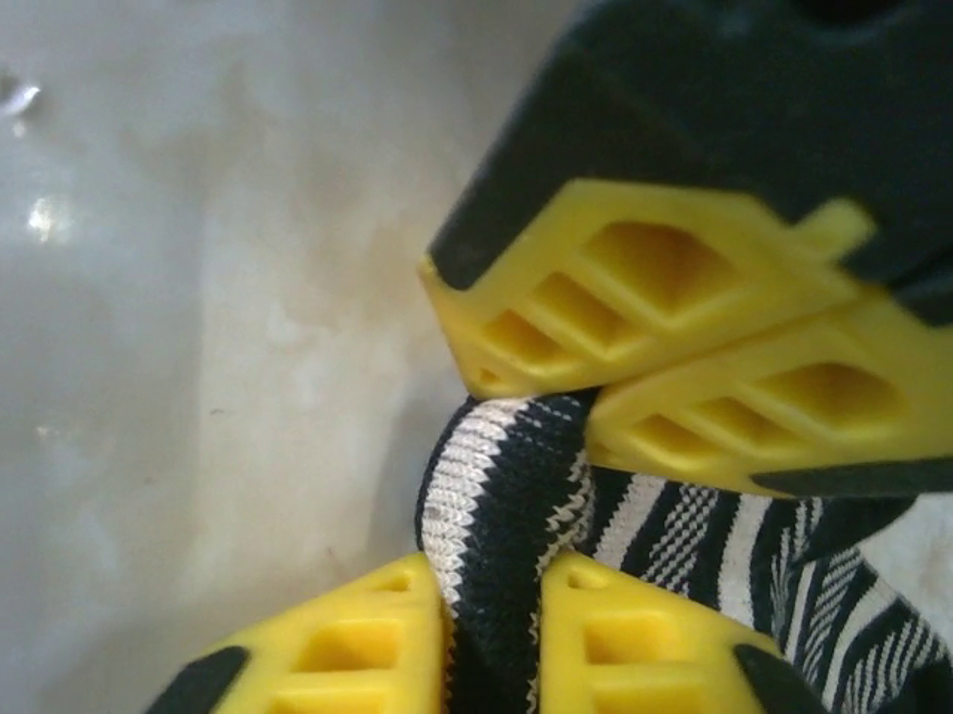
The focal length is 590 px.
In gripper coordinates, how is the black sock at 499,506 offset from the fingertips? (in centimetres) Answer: 0.2 cm right, 2.2 cm up and 0.8 cm back in the hand's frame.
